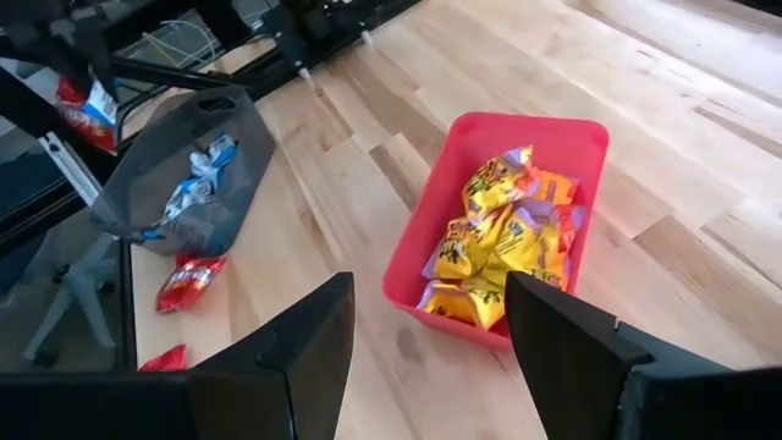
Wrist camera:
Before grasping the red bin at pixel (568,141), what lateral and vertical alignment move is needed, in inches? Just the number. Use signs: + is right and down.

(5.1, -0.1)

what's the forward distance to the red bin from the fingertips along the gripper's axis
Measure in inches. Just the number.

9.1

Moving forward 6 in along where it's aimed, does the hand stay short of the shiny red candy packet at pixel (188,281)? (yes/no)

Yes.

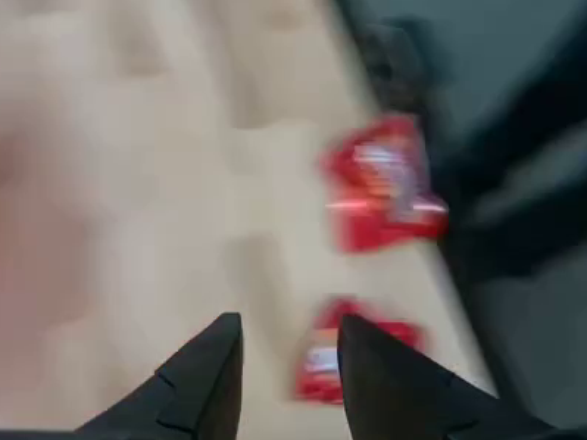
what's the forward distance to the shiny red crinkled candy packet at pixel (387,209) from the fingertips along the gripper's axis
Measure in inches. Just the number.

8.2

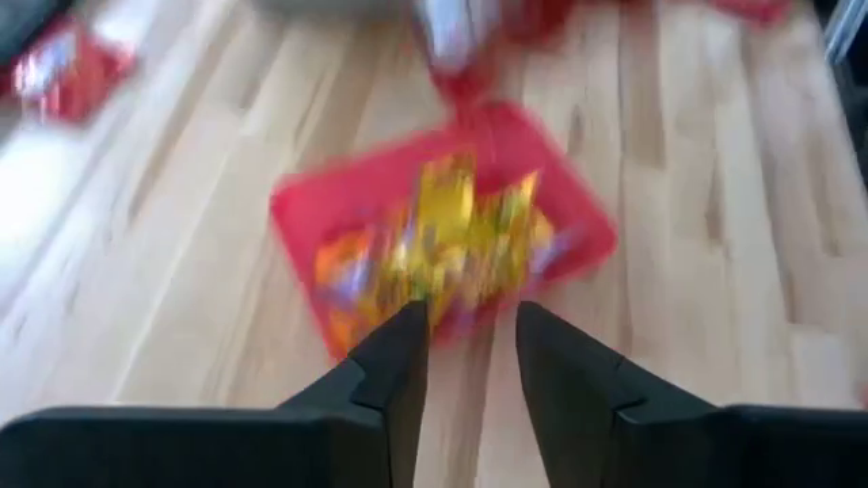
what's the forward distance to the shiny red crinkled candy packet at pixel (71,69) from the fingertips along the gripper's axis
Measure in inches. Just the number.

11.0

